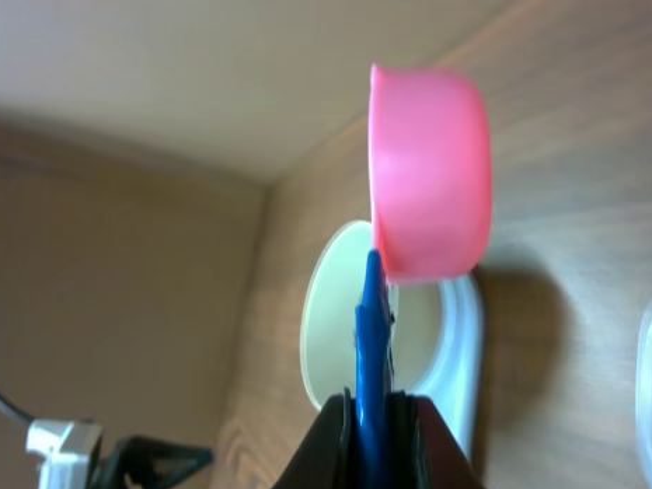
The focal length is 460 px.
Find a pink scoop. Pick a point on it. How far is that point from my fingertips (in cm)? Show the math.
Where the fingertips would meet: pixel (382, 418), depth ~ 9.5 cm
Pink scoop: pixel (431, 146), depth ~ 12.7 cm
Ahead = object depth - fingertip depth = 12.7 - 9.5 = 3.2 cm
Right of the fingertips ~ 1.3 cm
Down from the fingertips ~ -6.4 cm
Total distance = sqrt(ahead**2 + right**2 + down**2) = sqrt(3.2**2 + 1.3**2 + (-6.4)**2) = 7.3 cm
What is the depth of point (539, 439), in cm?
31.9
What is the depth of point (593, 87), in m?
0.344
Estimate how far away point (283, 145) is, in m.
0.895
